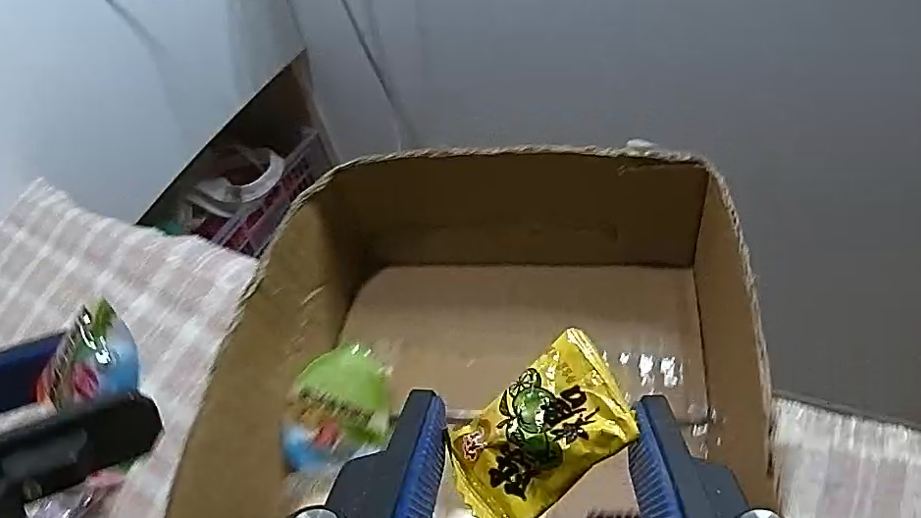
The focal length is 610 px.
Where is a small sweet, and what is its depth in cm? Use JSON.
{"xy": [562, 418], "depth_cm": 11.5}
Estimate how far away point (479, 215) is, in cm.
25.5
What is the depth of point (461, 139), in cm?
72.8
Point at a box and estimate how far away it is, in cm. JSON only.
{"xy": [453, 259], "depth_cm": 27.2}
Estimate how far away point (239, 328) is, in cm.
19.3
